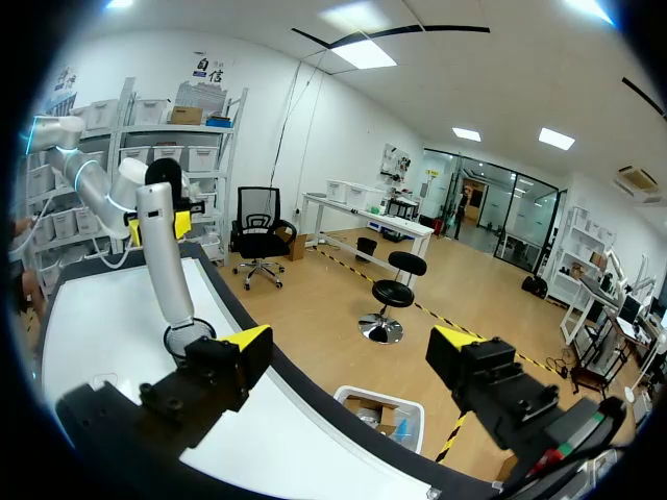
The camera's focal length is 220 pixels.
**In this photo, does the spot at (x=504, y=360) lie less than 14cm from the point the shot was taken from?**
yes

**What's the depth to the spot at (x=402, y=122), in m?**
4.410

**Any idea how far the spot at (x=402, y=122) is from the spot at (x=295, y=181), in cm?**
324.3

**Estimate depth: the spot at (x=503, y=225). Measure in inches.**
186.0

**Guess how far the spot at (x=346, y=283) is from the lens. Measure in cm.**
232.6

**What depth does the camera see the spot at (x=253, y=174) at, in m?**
2.406

